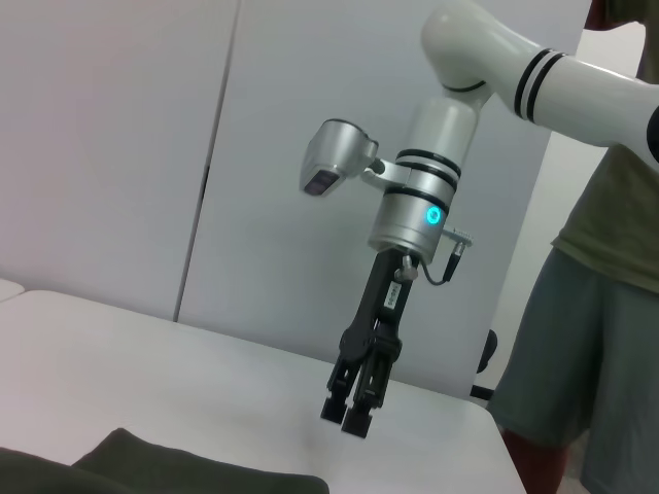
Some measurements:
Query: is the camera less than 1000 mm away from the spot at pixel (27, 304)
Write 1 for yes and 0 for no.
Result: 1
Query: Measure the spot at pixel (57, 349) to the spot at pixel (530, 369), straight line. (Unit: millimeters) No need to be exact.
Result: approx. 613 mm
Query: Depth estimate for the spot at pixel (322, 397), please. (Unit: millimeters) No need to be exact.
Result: approx. 672 mm
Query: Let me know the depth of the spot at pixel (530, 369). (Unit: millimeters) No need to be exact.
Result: approx. 882 mm
